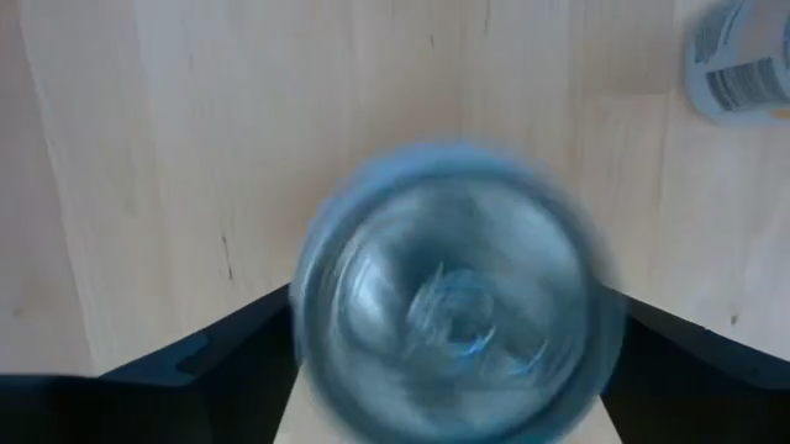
The distance from the fingertips to the can near column 459, row 313 is 0.9 inches.
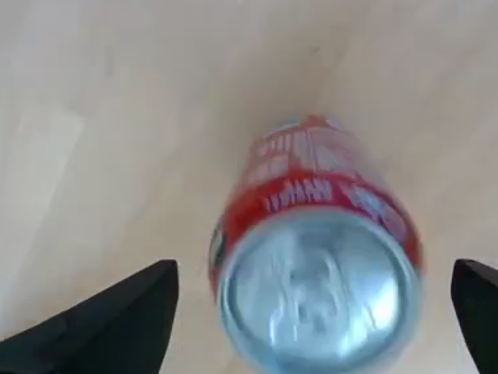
The distance from the fingertips to the canned beverage is 0.2 inches.
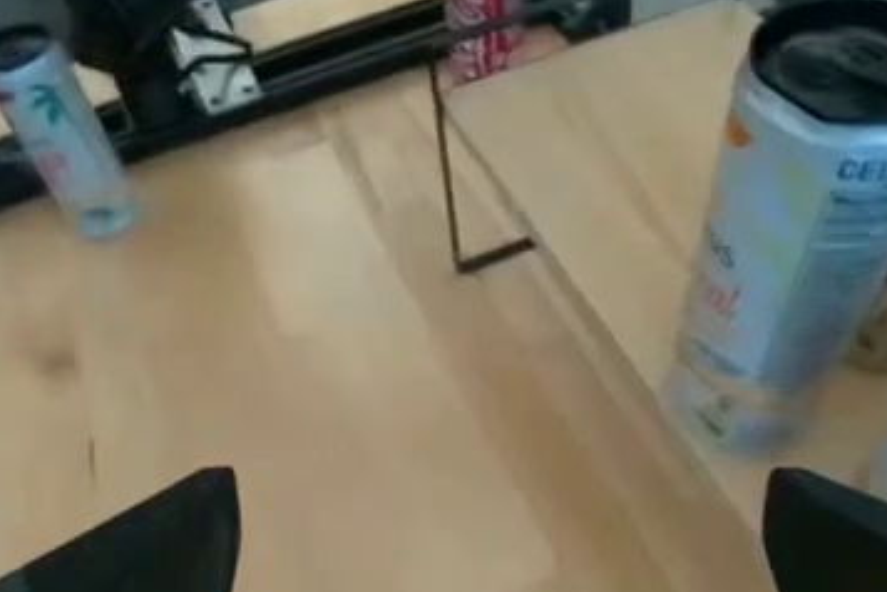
The distance from the fingertips to the black lid near column 860, row 58 is 6.7 inches.
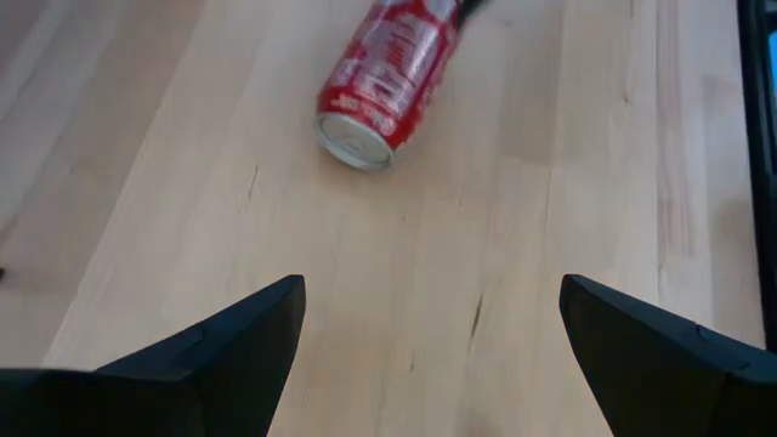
The distance from the fingertips to the red cola can is 6.1 inches.
